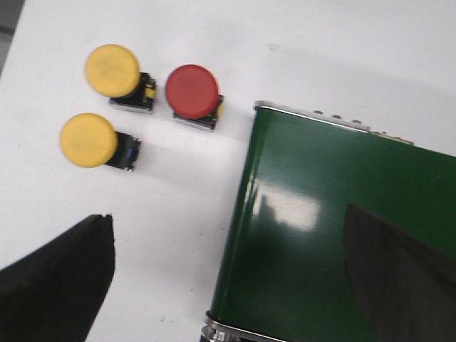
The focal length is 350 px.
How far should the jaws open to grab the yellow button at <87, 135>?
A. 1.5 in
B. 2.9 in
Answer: A
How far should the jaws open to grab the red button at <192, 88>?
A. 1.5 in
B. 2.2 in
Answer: A
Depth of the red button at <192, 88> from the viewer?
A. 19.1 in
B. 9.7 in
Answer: B
